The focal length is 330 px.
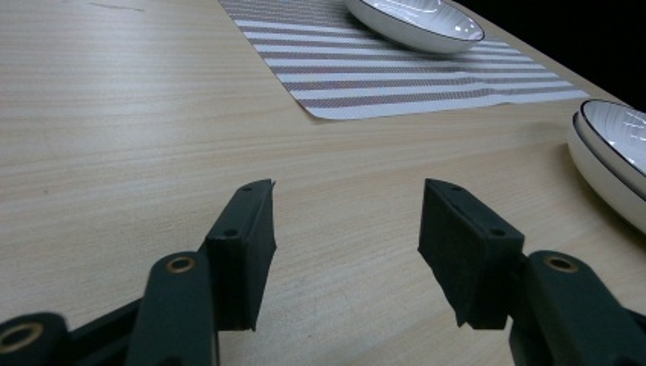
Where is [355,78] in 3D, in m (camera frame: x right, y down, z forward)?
(0.027, -0.089, 0.280)

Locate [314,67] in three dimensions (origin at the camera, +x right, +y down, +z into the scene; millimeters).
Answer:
(-7, -95, 271)

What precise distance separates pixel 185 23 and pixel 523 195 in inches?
11.25

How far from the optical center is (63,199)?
0.13m

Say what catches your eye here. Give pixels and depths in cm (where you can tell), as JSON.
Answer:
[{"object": "placemat", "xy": [412, 69], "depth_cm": 32.9}, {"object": "bowl", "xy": [415, 19]}]

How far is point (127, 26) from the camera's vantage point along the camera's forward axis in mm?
235

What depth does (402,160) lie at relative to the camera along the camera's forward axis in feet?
0.71

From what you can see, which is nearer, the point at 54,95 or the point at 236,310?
the point at 236,310

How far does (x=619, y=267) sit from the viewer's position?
202mm

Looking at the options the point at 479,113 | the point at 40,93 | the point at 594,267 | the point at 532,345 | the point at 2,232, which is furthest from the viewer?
the point at 479,113

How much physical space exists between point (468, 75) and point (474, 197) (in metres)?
0.33

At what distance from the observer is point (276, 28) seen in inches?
12.07

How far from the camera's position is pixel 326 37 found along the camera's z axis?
32.6 cm

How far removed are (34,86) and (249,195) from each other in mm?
158

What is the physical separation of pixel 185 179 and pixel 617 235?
28.0cm

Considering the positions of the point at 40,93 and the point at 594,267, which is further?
the point at 594,267

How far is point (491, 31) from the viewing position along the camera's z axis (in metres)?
0.56

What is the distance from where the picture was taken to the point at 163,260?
69 mm
